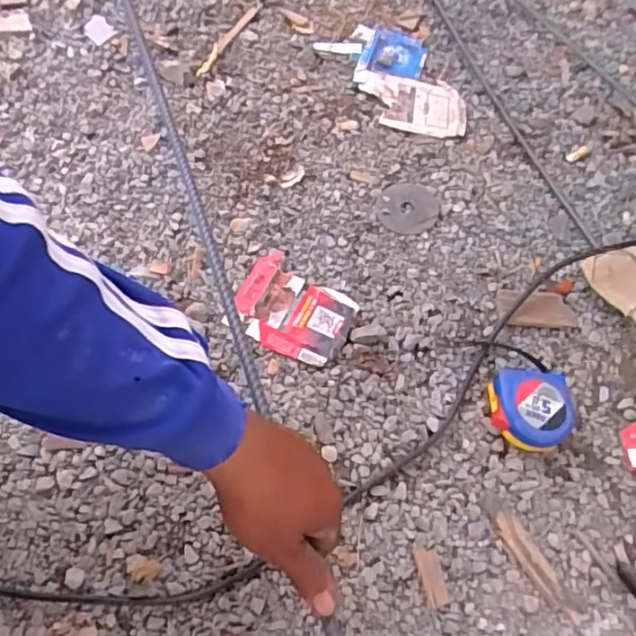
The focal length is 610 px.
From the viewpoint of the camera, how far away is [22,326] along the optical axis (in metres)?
0.254

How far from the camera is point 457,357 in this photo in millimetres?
577

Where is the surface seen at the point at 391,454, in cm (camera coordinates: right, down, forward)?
(6.4, 11.9, 53.1)

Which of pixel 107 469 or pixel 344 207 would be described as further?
pixel 344 207

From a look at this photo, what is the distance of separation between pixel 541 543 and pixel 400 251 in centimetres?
30.2

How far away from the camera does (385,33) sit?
0.773 metres

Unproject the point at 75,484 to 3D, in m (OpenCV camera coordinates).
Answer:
(-0.200, 0.138, 0.502)

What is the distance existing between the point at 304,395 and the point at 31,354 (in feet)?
1.034

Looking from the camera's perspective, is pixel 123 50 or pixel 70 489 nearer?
pixel 70 489

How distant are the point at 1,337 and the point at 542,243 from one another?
0.543 m

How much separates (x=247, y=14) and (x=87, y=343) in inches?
24.26

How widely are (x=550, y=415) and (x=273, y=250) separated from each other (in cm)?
30.3

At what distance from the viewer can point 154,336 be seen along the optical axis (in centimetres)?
31.0

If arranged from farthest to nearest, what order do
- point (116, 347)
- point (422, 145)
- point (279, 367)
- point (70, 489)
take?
point (422, 145) → point (279, 367) → point (70, 489) → point (116, 347)

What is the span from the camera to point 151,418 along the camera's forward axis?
304 mm

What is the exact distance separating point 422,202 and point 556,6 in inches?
15.75

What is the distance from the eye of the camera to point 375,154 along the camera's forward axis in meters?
0.686

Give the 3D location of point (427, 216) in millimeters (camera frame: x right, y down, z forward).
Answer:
(115, -108, 643)

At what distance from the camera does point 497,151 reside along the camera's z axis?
27.63 inches

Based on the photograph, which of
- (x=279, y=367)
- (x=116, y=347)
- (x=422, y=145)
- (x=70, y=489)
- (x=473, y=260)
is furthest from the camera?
(x=422, y=145)

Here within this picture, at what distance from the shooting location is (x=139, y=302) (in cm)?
31.9

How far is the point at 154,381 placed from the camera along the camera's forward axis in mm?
298

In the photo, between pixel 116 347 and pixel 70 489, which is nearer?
pixel 116 347
